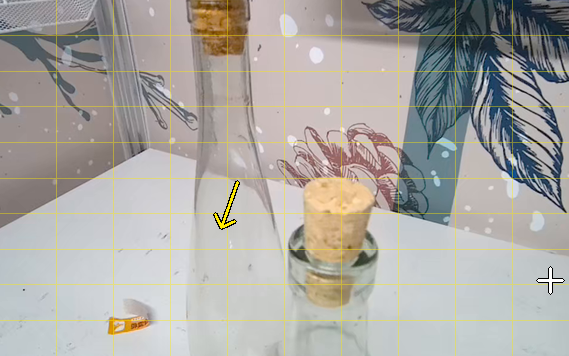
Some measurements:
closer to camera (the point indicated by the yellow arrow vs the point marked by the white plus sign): The point indicated by the yellow arrow.
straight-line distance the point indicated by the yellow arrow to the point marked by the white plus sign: 470 millimetres.
